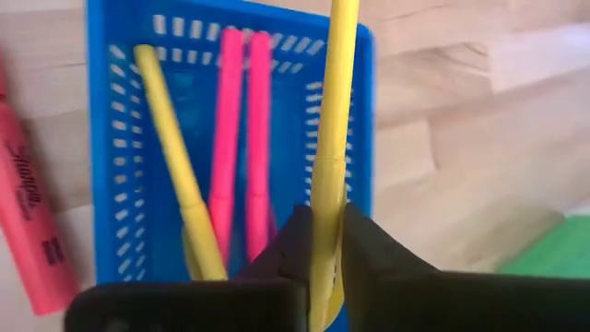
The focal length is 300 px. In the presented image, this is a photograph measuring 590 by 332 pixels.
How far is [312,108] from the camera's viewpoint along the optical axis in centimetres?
17.7

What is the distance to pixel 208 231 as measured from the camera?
140 millimetres

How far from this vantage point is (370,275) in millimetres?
62

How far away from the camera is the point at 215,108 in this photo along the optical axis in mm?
163

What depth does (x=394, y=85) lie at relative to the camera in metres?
0.214

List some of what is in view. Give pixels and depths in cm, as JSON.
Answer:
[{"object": "red marker", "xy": [28, 217], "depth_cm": 12.5}, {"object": "yellow marker", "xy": [334, 111], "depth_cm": 9.7}]

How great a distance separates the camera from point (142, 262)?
0.142 m

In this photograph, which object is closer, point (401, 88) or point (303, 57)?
point (303, 57)

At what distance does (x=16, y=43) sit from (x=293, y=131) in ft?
0.452

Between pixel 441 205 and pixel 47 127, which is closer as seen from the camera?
pixel 47 127

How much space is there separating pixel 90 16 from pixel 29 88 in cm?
6.9

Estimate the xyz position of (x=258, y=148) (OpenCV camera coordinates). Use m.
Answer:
(-0.016, -0.009, 0.139)

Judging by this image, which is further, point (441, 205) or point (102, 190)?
point (441, 205)

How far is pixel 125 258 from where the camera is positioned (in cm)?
11.9

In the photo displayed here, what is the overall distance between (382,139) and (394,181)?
0.032 m

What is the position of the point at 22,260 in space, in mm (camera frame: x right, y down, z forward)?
(-113, 39, 124)

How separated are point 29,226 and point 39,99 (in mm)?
58

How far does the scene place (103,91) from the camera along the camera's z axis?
0.098m
